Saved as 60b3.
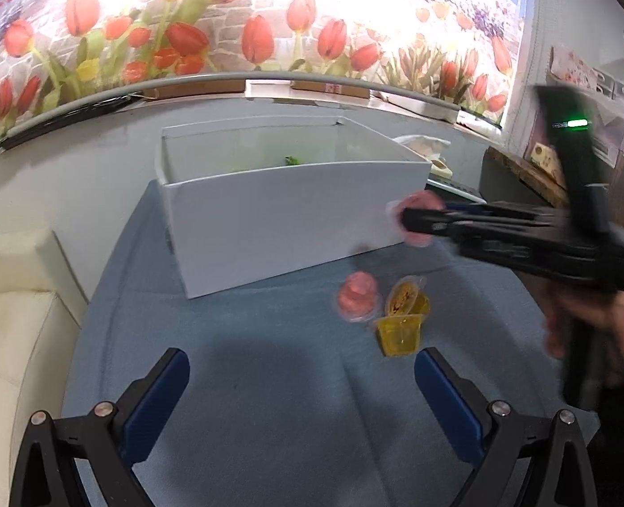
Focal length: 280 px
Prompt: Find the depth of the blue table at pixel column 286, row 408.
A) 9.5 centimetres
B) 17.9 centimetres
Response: B

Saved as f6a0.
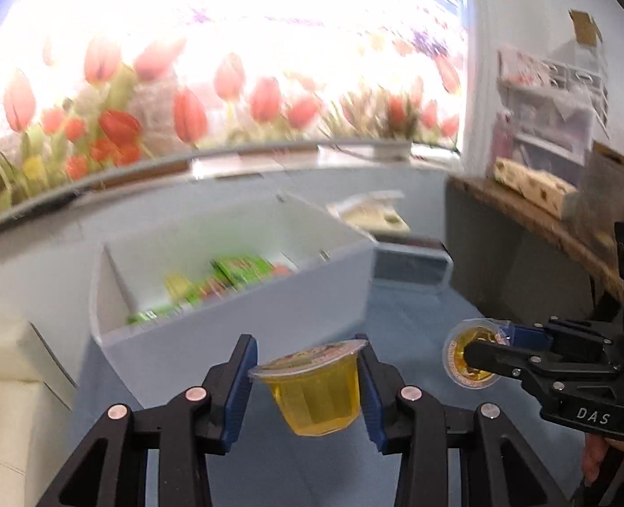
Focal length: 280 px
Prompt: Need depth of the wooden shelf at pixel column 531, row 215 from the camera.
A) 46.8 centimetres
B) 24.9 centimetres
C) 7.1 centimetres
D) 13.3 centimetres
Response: A

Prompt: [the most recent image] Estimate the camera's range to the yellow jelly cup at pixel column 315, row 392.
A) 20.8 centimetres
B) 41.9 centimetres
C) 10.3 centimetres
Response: C

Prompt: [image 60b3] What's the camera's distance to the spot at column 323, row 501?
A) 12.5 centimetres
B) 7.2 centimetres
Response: A

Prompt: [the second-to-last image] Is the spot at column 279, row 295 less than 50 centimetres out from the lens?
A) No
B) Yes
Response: B

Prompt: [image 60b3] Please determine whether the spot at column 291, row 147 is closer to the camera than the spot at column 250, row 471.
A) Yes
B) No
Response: B

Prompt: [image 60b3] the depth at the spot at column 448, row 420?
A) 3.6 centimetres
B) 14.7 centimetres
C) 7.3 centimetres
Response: C

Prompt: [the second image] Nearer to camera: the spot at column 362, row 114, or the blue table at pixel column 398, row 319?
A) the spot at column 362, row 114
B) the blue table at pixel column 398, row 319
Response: B

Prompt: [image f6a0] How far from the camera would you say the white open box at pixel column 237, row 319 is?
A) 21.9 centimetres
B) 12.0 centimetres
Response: A

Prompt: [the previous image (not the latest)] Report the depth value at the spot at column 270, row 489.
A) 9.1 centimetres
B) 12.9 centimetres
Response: B

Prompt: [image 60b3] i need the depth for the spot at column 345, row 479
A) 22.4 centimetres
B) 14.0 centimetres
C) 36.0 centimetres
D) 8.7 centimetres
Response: B

